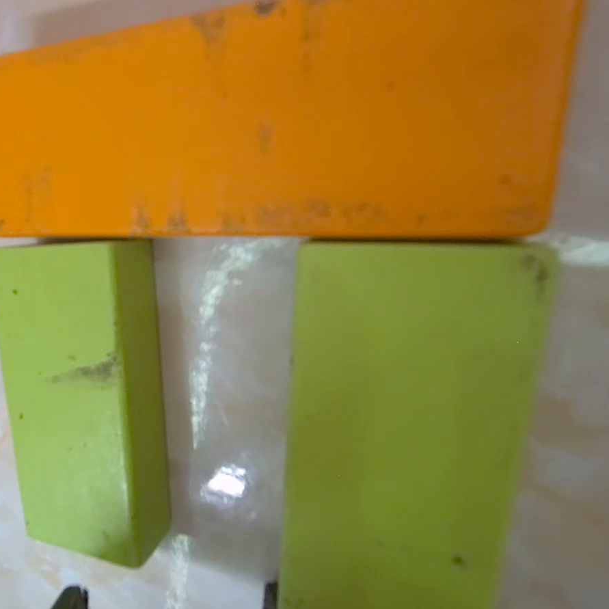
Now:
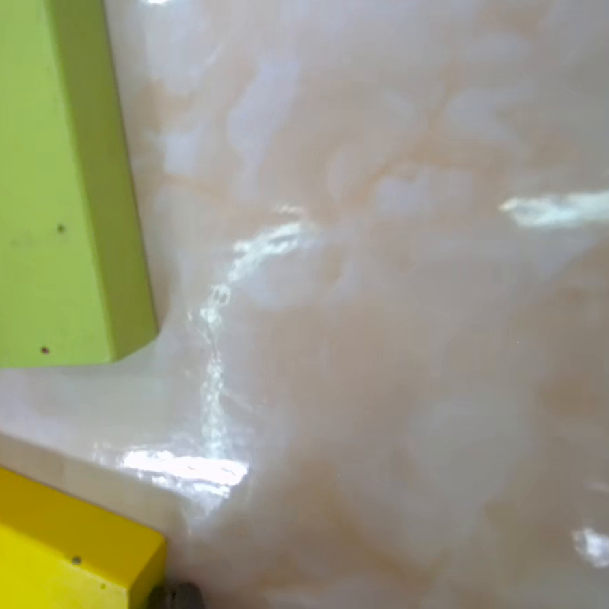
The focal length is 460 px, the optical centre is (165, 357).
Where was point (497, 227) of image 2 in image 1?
out of view
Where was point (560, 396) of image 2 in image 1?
out of view
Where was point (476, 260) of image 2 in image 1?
out of view
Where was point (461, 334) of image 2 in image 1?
out of view
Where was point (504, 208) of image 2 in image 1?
out of view
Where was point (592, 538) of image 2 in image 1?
out of view
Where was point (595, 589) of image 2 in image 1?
out of view
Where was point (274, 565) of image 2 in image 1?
out of view
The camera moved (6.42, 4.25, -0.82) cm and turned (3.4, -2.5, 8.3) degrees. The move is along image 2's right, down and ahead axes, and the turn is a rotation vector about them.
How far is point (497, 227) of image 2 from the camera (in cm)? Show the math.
Same point in image 1: out of view, so can't triangulate
Estimated depth ~ 6.0 cm
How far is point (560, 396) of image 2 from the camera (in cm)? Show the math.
Same point in image 1: out of view, so can't triangulate
Estimated depth ~ 6.2 cm
